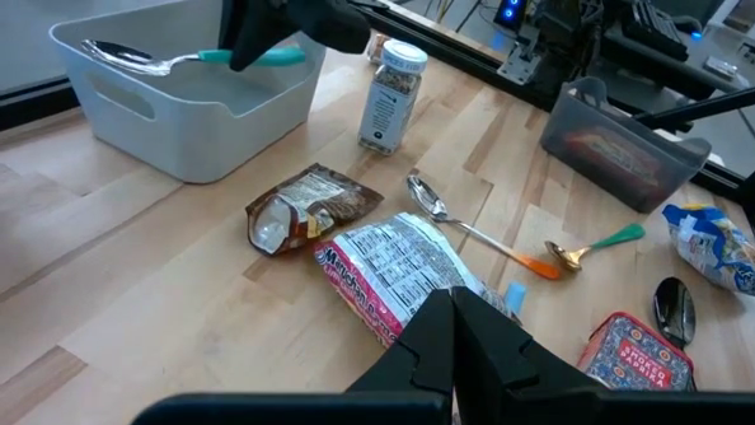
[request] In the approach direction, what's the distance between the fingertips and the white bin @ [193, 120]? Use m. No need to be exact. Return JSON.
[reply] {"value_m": 0.20}
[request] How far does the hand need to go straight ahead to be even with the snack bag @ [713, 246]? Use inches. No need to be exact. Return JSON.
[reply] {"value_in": 11}
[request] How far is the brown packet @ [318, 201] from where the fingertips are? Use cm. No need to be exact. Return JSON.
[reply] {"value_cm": 26}
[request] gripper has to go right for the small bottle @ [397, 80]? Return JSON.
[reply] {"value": false}
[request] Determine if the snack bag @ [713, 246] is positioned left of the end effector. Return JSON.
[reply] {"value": false}
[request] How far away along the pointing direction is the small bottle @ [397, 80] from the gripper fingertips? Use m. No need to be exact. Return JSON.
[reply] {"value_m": 0.32}
